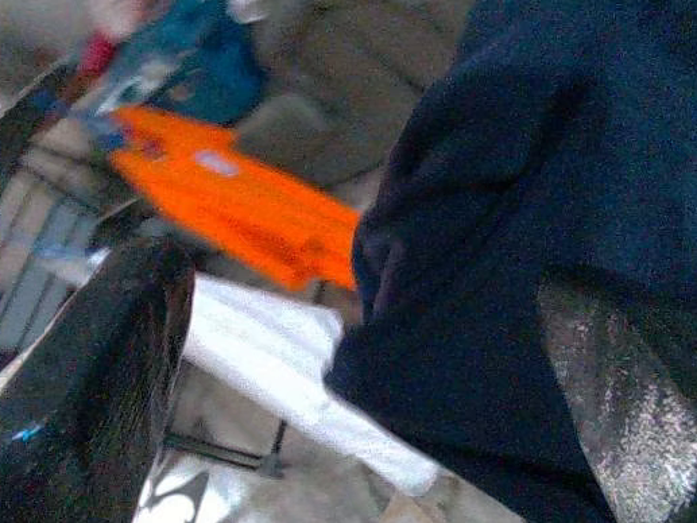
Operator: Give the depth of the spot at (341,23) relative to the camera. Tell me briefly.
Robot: Estimated at 999 millimeters.
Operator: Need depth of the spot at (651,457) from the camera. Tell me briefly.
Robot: 72 millimeters from the camera.
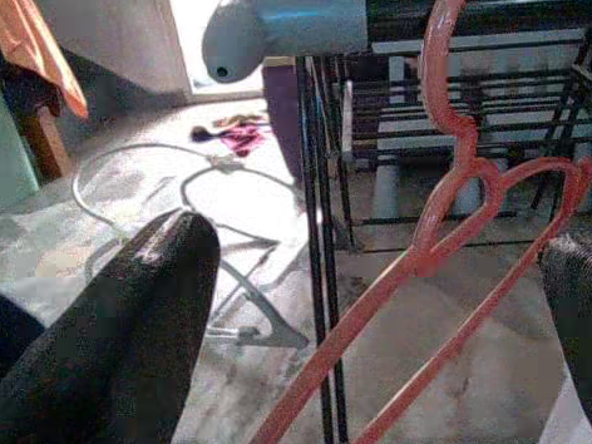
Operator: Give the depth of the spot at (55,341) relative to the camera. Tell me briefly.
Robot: Estimated at 64 millimeters.
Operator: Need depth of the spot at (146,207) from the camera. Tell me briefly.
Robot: 1723 millimeters from the camera.
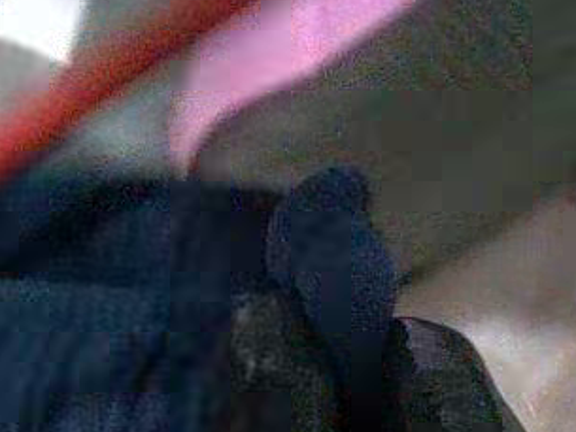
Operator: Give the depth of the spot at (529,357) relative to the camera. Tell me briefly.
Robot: Estimated at 940 millimeters.
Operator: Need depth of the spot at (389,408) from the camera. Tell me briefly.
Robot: 71 millimeters from the camera.
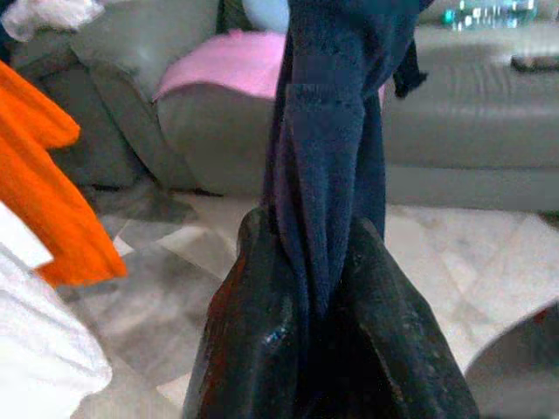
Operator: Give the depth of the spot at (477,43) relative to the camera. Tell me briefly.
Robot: Estimated at 934 millimeters.
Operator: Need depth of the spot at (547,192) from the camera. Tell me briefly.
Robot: 910 millimeters from the camera.
